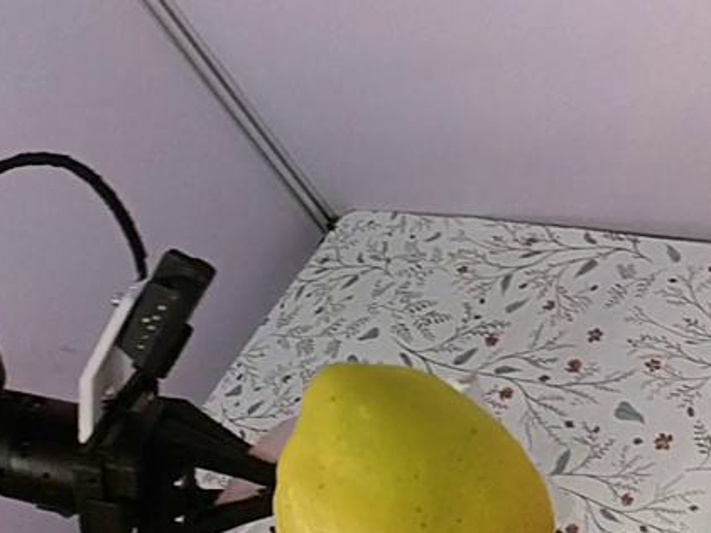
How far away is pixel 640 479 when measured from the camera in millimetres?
420

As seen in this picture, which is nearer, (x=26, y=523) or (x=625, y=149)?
(x=625, y=149)

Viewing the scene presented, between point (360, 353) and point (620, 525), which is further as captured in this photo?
point (360, 353)

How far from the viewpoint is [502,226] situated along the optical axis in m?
0.732

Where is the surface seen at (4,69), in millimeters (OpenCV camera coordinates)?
(-464, -252, 630)

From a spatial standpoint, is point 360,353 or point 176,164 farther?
point 176,164

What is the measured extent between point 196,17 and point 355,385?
81.7cm

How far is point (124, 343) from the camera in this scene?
0.774 feet

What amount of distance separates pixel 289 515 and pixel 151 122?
80.7 centimetres

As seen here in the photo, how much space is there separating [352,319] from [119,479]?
1.854 feet

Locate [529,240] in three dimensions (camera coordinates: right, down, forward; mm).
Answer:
(213, -32, 685)

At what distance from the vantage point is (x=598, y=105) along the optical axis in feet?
1.675

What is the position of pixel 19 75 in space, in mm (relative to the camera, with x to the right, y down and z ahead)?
(-448, -248, 646)

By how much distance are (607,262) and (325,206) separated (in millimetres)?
530

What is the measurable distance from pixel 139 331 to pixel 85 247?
1.897 feet

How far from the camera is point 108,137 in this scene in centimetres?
74.7

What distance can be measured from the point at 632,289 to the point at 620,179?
0.391 ft

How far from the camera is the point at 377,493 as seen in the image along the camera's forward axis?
0.234ft

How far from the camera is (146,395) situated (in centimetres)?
28.5

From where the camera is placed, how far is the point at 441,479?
0.237 ft

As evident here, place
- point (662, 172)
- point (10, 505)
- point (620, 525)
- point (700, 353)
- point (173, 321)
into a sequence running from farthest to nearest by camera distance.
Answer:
1. point (10, 505)
2. point (662, 172)
3. point (700, 353)
4. point (620, 525)
5. point (173, 321)

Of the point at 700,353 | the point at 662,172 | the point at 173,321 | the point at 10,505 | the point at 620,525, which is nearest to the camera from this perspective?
the point at 173,321

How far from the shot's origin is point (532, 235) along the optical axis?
0.689 meters
